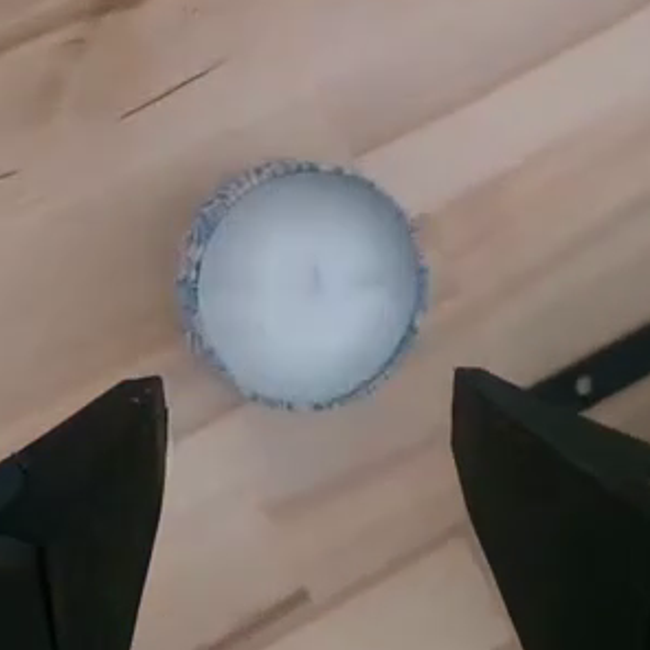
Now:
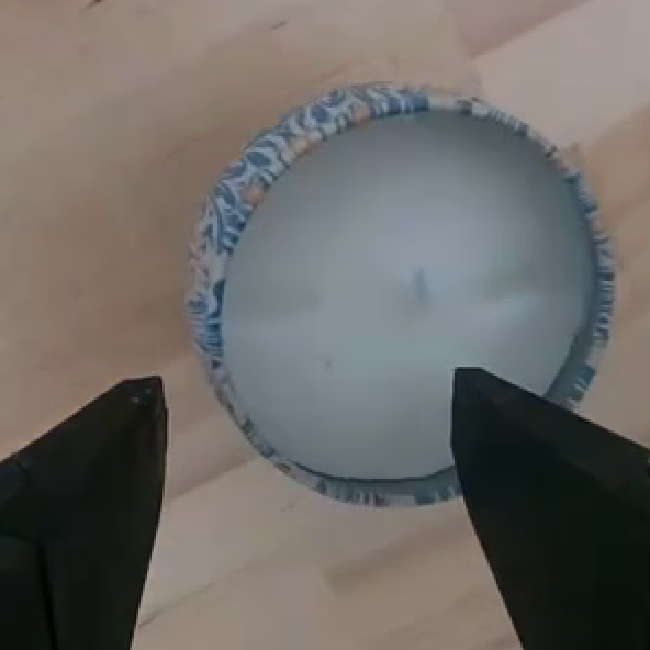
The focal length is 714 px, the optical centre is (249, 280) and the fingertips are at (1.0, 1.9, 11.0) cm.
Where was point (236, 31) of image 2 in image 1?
[209, 136]
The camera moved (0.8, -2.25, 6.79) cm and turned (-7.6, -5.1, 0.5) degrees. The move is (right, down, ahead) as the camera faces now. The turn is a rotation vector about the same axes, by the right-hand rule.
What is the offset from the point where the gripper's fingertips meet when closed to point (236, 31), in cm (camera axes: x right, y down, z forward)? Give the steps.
Match in image 1: (209, 136)
Lens distortion: small
Without the rotation = (209, 136) rotated by (7.6, 5.1, -0.5) degrees = (271, 34)
Shift in x = 271 - 236 = 35 px
Pixels from centre = 271 - 249 = 22 px
Depth = (focal length * move right - pixels from centre * move ahead) / shift = (714 * 0.8 - 22 * 6.79) / 35 = (571.2 - 149.38) / 35 = 421.82 / 35 = 12.1 cm
Right of the camera = (x - centre x) * depth / focal length = (236 - 249) * 12.1 / 714 = -0.2 cm
Down from the camera = (y - centre y) * depth / focal length = (31 - 280) * 12.1 / 714 = -4.2 cm
From the fingertips = (right, down, depth) - fingertips = (-0.2, -4.2, 12.1) - (1.0, 1.9, 11.0) = (-1.2, -6.1, 1.1) cm
Between the fingers? no
